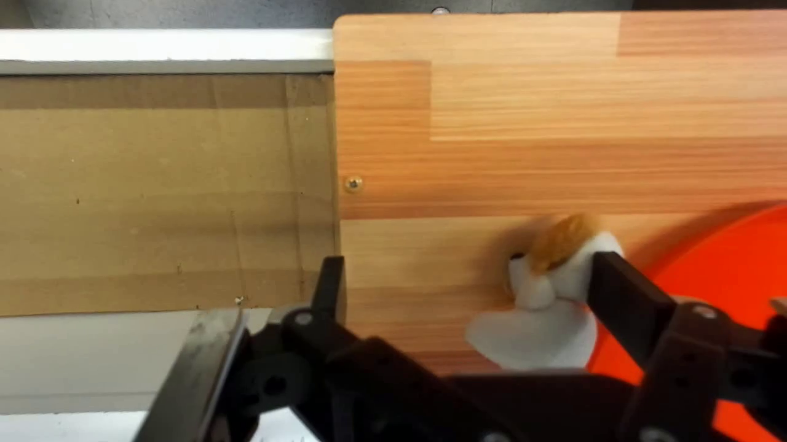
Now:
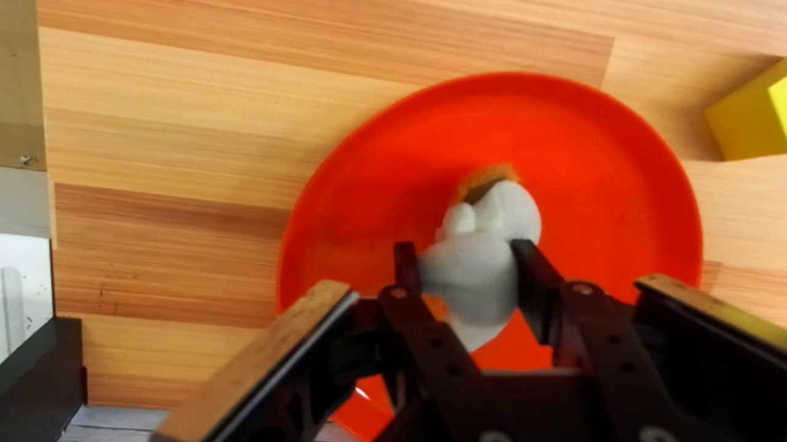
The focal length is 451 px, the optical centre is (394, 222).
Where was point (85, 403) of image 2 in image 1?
out of view
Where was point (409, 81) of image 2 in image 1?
[675, 212]
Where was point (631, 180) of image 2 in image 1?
out of view
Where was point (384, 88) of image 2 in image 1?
[650, 223]
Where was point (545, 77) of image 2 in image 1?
out of view
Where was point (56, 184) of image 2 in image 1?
hidden
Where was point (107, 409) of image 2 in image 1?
out of view
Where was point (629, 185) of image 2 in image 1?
out of view
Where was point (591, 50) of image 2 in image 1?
out of view
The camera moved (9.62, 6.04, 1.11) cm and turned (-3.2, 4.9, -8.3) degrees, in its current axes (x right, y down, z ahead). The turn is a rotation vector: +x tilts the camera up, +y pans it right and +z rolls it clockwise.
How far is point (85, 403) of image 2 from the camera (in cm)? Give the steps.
In image 1: out of view, so can't triangulate
Estimated depth: about 22.2 cm
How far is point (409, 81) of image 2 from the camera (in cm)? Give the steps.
In image 1: (675, 212)
Lens distortion: small
Without the rotation = (675, 212) rotated by (3.2, -4.9, 8.3) degrees = (625, 224)
Disparity in x = 625 - 409 = 216 px
Pixels from centre = 625 - 394 = 231 px
Depth = (focal length * move right - pixels from centre * move ahead) / disparity = (451 * 9.62 - 231 * 1.11) / 216 = (4338.62 - 256.41) / 216 = 4082.21 / 216 = 18.9 cm
